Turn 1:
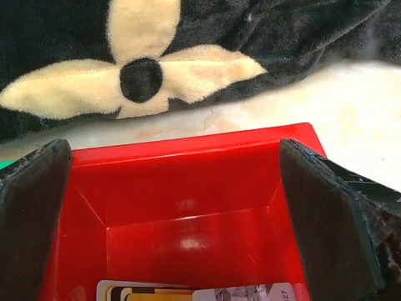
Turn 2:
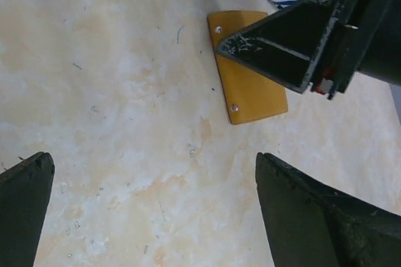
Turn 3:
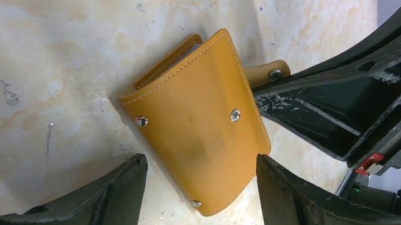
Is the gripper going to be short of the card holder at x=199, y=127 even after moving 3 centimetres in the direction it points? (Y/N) N.
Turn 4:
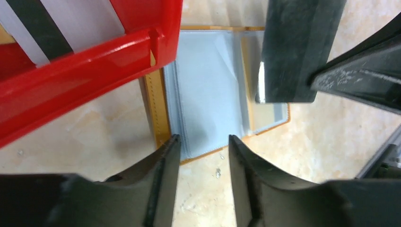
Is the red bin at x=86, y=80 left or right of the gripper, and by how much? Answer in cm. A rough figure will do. About 5 centimetres left.
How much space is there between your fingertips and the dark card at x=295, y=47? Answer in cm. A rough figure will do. Around 10 centimetres, I'd say.
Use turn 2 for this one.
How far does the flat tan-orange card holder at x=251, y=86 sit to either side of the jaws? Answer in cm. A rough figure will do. 9 centimetres right, more or less.
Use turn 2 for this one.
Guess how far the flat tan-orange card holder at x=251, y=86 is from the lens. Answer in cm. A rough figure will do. The flat tan-orange card holder at x=251, y=86 sits about 34 centimetres away.
